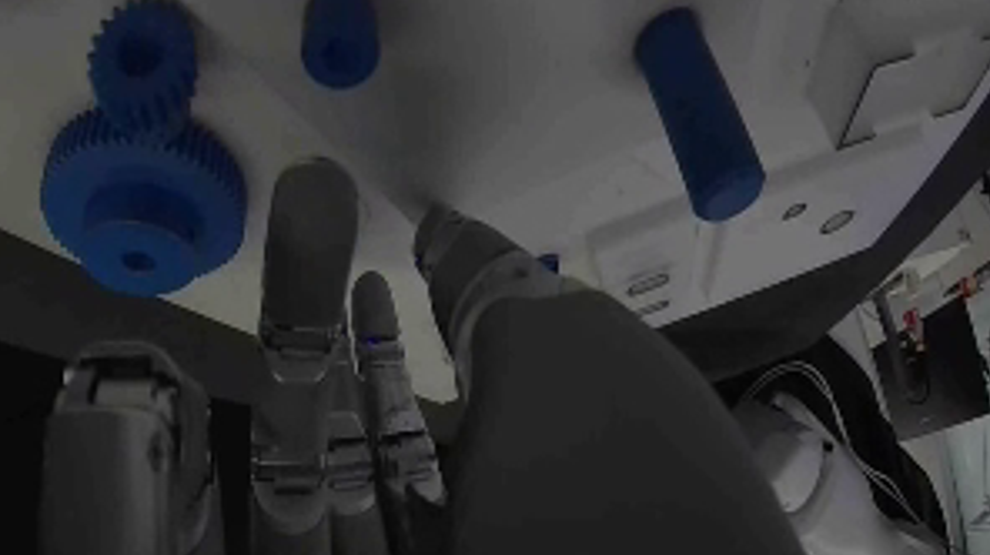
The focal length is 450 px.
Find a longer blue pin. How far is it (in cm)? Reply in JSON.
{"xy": [700, 112], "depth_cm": 7.9}
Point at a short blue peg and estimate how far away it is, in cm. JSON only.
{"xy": [339, 28], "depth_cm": 6.2}
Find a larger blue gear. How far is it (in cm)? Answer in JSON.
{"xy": [138, 195], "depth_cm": 9.3}
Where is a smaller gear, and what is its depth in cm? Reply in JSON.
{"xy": [138, 58], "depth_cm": 7.2}
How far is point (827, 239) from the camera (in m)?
0.233
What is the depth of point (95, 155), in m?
0.082
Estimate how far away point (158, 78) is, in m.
0.074
